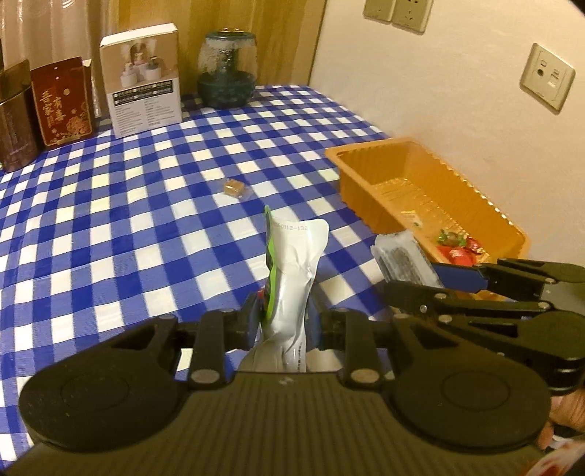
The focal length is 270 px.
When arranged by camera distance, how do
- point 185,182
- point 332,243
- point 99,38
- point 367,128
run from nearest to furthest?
point 332,243, point 185,182, point 367,128, point 99,38

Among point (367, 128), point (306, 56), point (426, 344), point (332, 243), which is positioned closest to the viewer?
point (426, 344)

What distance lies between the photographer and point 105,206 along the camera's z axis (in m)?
0.304

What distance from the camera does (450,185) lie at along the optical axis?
377 mm

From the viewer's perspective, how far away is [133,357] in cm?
6.1

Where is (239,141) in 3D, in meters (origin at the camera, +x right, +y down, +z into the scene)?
(-0.077, -0.153, 0.444)

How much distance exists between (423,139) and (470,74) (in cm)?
17.9

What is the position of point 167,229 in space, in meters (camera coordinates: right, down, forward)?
(-0.135, -0.002, 0.295)

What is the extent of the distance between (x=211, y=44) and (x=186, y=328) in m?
0.525

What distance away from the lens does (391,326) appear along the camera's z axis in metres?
0.090

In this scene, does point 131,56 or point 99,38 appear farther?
point 99,38

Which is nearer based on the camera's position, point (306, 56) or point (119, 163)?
point (119, 163)

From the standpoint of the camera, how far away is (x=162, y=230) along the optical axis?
0.960 ft

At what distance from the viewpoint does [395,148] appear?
397 mm

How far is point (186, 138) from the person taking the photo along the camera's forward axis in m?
0.432

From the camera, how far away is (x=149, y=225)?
295 millimetres

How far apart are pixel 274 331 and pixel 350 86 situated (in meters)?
0.648

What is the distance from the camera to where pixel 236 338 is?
94mm

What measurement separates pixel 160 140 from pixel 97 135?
0.504ft

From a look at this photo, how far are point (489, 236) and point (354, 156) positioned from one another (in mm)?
249

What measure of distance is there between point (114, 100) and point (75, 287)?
1.086 ft

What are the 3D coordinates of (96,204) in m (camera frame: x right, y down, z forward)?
(-0.253, -0.036, 0.302)

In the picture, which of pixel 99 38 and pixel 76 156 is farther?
pixel 99 38
